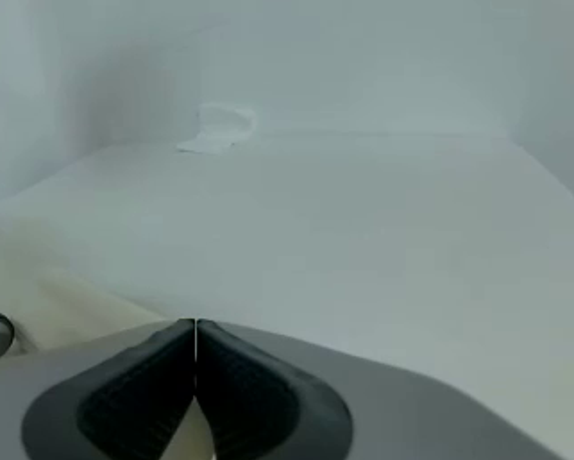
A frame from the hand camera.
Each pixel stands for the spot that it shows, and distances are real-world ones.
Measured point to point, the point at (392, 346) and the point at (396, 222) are 0.118 m apart.
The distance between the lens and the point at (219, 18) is 0.339 m.
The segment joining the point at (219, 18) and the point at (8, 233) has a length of 0.462 m.
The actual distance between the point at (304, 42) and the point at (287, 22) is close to 0.040 m.
